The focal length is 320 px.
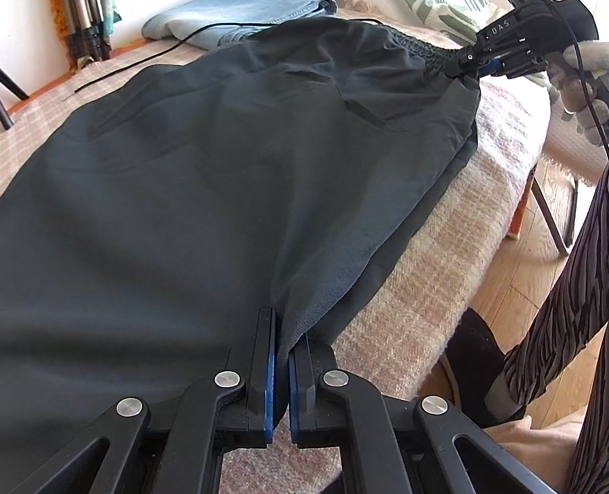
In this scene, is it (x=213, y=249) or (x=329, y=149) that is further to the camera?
(x=329, y=149)

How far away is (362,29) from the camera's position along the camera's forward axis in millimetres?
276

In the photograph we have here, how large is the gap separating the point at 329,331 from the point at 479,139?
0.23 metres

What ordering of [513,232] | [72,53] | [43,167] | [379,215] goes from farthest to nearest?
[513,232]
[72,53]
[43,167]
[379,215]

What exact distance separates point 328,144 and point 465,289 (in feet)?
0.40

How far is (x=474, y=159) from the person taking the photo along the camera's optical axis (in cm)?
23.1

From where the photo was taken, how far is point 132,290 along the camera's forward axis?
13.9 centimetres

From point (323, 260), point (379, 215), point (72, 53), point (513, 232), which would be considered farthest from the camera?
point (513, 232)

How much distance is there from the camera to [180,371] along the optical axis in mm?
125

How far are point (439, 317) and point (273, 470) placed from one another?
0.356 feet

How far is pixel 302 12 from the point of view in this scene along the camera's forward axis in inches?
15.42

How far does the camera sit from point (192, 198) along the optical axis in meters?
0.17

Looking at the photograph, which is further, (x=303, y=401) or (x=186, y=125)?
(x=186, y=125)

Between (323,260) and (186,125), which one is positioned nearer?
(323,260)

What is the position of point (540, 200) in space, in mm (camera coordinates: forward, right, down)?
(606, 575, -106)

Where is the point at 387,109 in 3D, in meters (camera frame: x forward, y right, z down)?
(0.228, 0.067, -0.108)

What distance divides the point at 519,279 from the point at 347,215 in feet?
2.17

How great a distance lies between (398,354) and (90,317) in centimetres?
15.1

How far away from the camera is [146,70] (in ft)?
0.74

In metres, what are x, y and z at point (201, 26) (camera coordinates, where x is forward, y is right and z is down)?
(0.346, -0.138, -0.308)

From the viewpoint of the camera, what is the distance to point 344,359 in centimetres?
13.9

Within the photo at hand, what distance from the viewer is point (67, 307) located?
0.421ft

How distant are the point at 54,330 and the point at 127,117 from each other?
171mm
